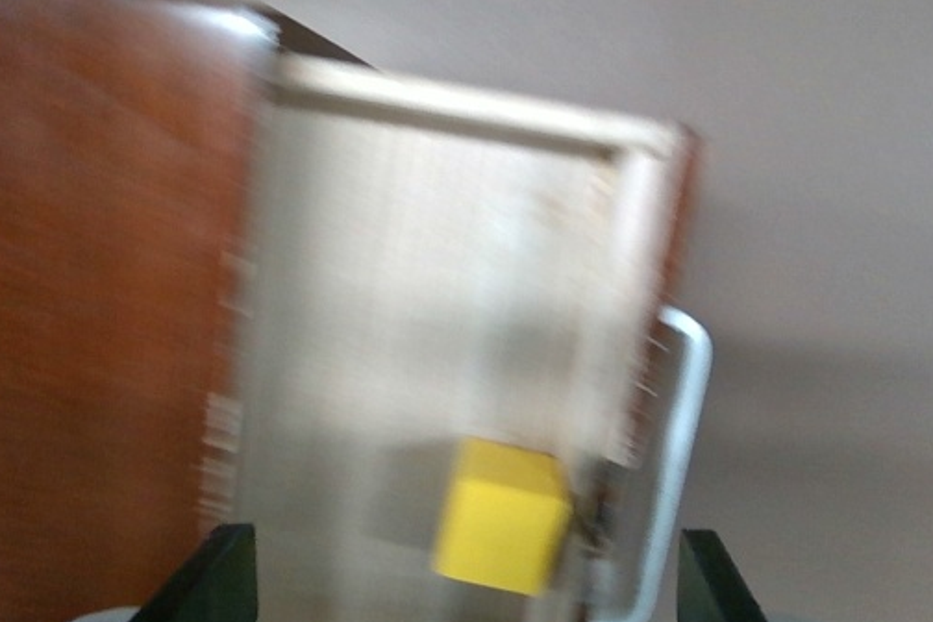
For the yellow block, the width is 6cm.
